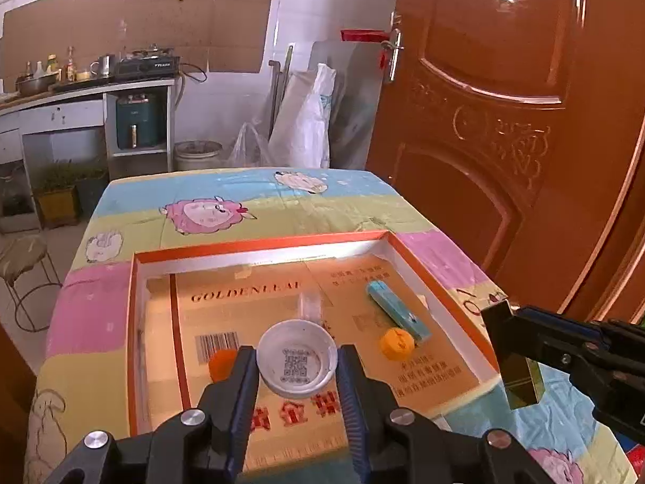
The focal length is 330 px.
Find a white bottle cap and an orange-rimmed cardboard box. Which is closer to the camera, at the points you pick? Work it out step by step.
White bottle cap: pixel (297, 353), depth ≈ 12.0 cm
Orange-rimmed cardboard box: pixel (197, 301), depth ≈ 29.7 cm
Depths: 12.0 < 29.7
Closer: white bottle cap
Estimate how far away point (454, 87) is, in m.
0.66
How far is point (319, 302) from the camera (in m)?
0.28
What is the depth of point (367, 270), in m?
0.37
